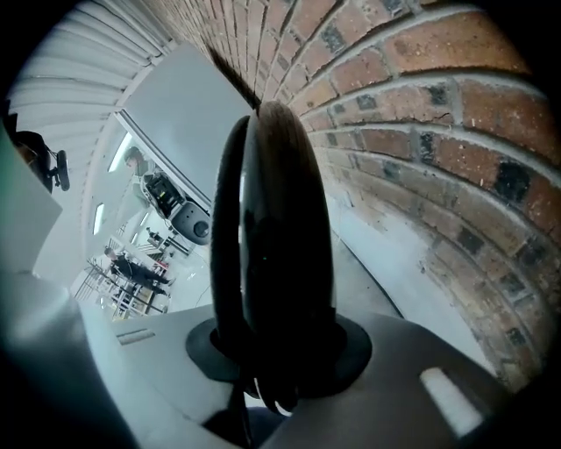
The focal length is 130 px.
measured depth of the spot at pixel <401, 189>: 195 millimeters
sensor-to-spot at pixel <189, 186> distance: 620 millimeters
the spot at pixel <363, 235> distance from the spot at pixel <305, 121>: 493 millimeters
